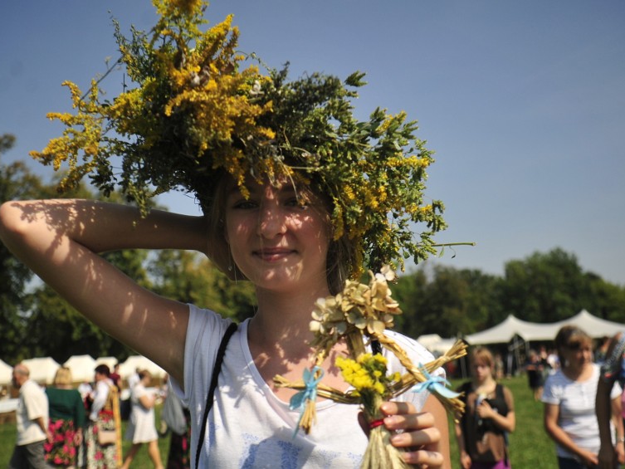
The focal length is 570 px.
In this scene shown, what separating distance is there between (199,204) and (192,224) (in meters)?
0.09

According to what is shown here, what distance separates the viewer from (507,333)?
39.4 metres

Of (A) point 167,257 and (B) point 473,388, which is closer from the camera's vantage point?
(B) point 473,388

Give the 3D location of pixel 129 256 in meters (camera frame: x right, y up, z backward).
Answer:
(-11.46, -1.35, -35.55)

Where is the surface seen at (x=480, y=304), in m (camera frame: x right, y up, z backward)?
(22.22, -9.19, -75.53)

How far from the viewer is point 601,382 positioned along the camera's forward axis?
14.7ft

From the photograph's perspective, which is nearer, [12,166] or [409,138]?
[409,138]

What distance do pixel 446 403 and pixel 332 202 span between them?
0.83 metres

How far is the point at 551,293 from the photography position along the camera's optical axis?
76243 mm

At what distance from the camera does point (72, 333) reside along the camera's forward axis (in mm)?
37197

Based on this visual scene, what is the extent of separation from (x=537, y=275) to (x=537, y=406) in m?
63.8

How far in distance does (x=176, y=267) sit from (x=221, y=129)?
41.9 metres

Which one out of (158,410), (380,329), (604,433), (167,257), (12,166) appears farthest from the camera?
(167,257)

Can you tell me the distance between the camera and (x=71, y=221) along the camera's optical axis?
2.09 m

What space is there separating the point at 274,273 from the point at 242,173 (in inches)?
14.6

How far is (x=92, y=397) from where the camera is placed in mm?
10579

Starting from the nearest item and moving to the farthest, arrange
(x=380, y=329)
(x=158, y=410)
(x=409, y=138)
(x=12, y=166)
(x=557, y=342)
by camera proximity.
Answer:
(x=380, y=329), (x=409, y=138), (x=557, y=342), (x=158, y=410), (x=12, y=166)

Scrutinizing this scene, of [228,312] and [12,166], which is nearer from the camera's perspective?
[12,166]

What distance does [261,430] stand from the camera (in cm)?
189

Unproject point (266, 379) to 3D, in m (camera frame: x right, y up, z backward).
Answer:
(-0.16, -0.52, -2.03)

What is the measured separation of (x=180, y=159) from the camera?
2085mm

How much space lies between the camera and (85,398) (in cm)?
1065

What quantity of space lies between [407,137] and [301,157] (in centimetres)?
38
